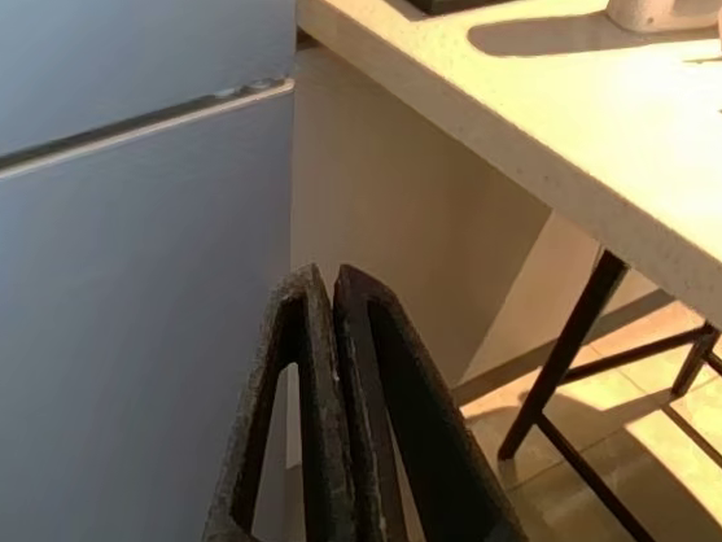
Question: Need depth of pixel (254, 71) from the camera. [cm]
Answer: 72.2 cm

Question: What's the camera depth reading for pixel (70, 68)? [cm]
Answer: 61.9 cm

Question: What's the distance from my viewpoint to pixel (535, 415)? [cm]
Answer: 135.9 cm

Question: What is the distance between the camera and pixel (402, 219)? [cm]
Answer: 108.3 cm

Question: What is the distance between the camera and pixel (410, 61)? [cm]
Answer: 68.7 cm

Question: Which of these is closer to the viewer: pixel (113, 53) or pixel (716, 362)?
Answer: pixel (113, 53)

